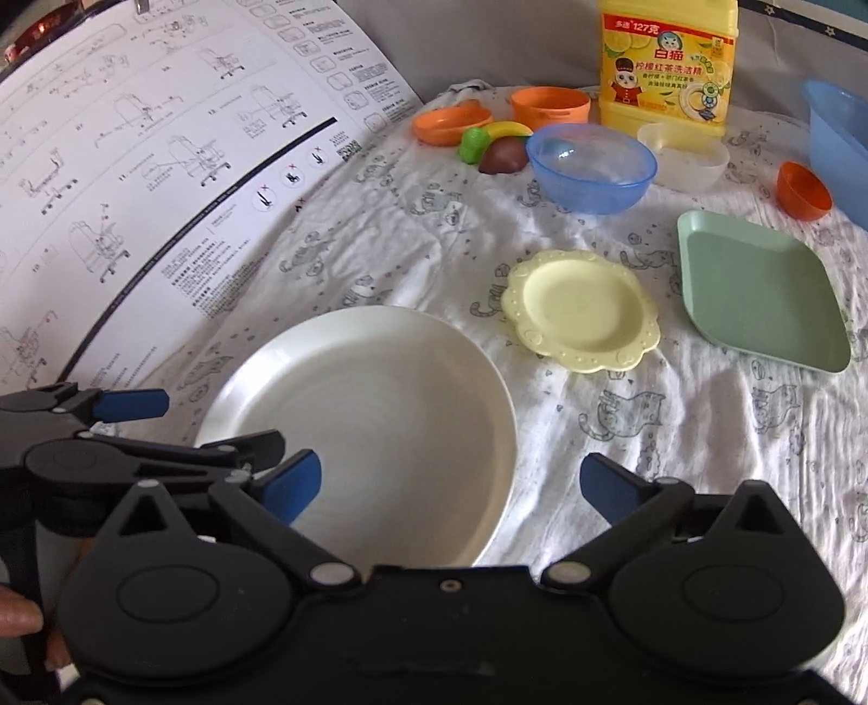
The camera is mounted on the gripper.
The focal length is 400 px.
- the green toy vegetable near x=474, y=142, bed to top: 3.1 cm
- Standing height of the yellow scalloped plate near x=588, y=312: 1.6 cm
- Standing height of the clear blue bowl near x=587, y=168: 4.7 cm
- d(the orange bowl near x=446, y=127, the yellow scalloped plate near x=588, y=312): 32.9 cm
